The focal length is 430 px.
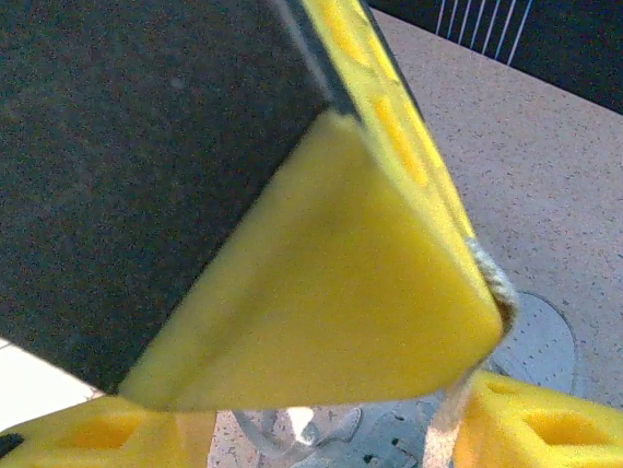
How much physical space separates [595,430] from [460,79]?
1.601 feet

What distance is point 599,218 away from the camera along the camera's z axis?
343 millimetres

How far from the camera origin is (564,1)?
427 millimetres

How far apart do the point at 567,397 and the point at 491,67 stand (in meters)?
0.513

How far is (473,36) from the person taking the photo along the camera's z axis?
0.523 m

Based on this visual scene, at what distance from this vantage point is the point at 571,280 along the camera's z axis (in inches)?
12.02

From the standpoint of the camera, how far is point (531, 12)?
45.6 centimetres

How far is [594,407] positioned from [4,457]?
0.091 meters

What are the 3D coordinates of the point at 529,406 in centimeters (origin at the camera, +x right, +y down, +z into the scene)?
(3.7, 2.9, 7.1)

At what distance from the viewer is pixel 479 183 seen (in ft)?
1.227

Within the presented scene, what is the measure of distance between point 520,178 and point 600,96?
16.9cm

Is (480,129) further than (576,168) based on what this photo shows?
Yes

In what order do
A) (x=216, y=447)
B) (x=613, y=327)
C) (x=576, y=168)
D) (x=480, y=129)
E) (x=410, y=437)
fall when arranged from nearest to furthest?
(x=410, y=437), (x=216, y=447), (x=613, y=327), (x=576, y=168), (x=480, y=129)

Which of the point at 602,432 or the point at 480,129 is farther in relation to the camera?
the point at 480,129

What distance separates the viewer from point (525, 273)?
310mm

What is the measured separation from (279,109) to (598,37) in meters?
0.522

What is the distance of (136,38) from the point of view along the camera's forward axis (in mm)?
31

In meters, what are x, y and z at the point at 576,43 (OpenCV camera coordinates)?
(0.278, -0.200, 0.436)

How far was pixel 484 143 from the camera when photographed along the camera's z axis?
40.9 centimetres

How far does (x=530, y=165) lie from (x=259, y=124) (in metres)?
0.415

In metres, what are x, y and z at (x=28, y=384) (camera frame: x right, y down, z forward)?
(-0.147, 0.078, 0.225)

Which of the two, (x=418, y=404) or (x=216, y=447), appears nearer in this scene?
(x=418, y=404)

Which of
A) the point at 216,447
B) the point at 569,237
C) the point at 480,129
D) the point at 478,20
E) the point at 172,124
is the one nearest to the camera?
the point at 172,124
